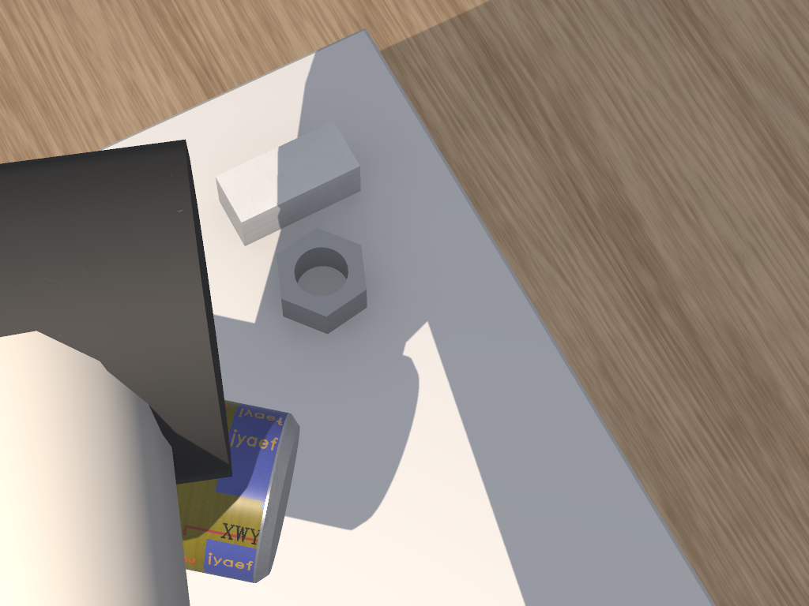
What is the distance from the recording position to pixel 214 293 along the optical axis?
103.8 cm

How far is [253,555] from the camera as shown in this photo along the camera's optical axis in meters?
0.840

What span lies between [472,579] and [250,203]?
7.79 inches

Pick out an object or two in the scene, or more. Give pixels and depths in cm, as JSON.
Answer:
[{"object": "block", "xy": [288, 183], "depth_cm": 103.3}]

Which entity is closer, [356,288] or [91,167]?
[91,167]

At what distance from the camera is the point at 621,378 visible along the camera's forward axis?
1.845 m

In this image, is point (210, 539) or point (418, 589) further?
point (418, 589)

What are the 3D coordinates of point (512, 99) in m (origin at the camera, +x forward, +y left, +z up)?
(1.948, -0.093, 0.175)

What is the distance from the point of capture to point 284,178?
3.391ft

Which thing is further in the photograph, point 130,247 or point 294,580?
point 294,580

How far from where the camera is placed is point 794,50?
196.9cm

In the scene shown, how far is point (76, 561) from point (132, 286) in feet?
0.247

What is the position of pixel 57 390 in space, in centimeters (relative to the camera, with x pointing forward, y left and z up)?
(54.1, 8.3, -2.1)

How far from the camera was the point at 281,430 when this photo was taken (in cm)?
84.8

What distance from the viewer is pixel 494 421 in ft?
3.325

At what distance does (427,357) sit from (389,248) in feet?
0.187

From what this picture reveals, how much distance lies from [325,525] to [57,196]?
1.471 ft

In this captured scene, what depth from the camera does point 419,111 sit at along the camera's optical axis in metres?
1.943
